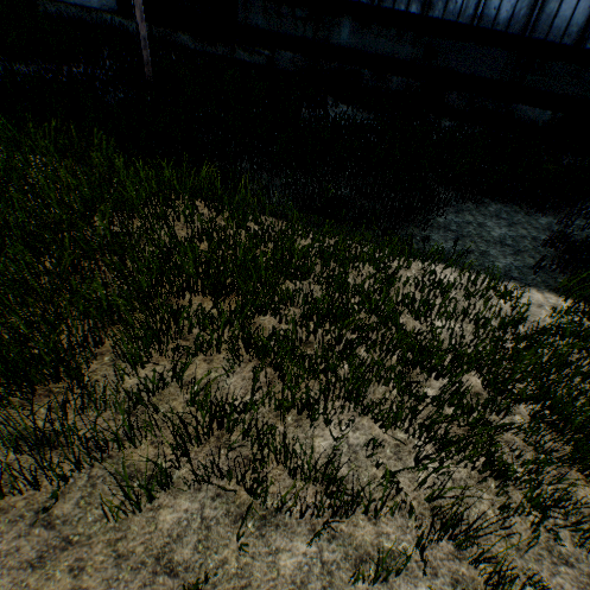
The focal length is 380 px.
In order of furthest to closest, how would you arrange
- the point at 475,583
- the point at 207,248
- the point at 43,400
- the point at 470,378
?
the point at 207,248 → the point at 470,378 → the point at 43,400 → the point at 475,583

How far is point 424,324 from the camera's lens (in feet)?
16.0

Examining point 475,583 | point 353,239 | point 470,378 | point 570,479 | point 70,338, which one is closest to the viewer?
point 475,583

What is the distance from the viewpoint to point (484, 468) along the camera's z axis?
335 cm

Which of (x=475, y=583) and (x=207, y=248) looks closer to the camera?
(x=475, y=583)

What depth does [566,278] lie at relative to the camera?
19.5 feet

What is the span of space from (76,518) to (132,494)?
0.40 m

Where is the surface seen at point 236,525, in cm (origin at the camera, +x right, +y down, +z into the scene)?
(-46, 184, 296)

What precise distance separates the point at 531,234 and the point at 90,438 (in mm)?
7574

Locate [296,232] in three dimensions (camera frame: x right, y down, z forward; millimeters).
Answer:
(32, -991, 6174)

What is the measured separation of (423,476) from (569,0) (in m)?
13.2

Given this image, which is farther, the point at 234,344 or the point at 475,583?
the point at 234,344

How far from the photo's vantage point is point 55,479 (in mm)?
3104

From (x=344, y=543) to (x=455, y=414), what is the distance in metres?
1.59

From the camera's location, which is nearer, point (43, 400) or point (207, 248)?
point (43, 400)

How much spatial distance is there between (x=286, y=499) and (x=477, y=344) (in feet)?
9.56

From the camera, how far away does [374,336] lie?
4.63m

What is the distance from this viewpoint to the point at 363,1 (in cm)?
1150

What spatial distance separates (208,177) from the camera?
6.06 m

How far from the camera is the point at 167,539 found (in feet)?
9.34

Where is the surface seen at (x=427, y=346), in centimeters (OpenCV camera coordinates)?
(156, 61, 435)

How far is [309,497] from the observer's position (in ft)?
10.3

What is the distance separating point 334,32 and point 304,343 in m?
11.7
